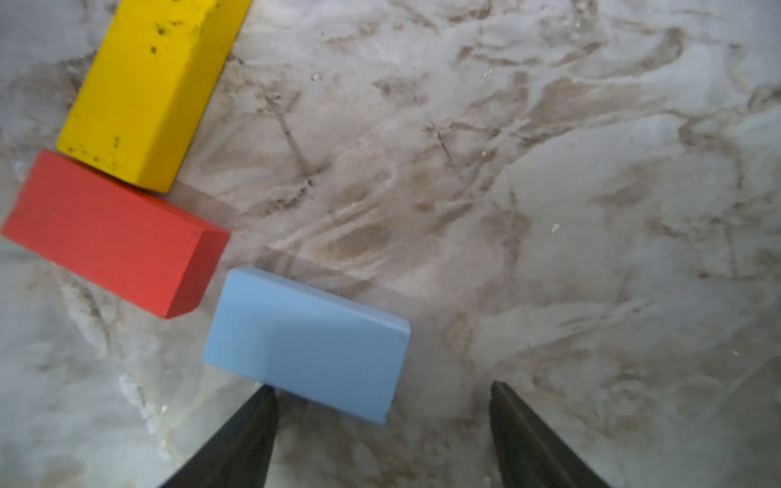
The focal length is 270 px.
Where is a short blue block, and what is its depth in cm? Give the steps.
Pixel: (291, 336)
Endpoints: (216, 311), (399, 374)
Span in pixels = √((399 - 216)² + (374 - 311)²) = 194 px
Physical span ≈ 5.9 cm
Depth = focal length · physical span / span in pixels = 270 · 5.9 / 194 = 8.2 cm
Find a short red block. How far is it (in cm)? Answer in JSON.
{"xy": [131, 242], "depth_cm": 8.6}
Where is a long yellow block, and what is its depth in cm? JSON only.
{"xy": [145, 94], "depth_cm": 8.8}
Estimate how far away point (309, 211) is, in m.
0.101
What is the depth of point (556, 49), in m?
0.103
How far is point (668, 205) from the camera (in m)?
0.100
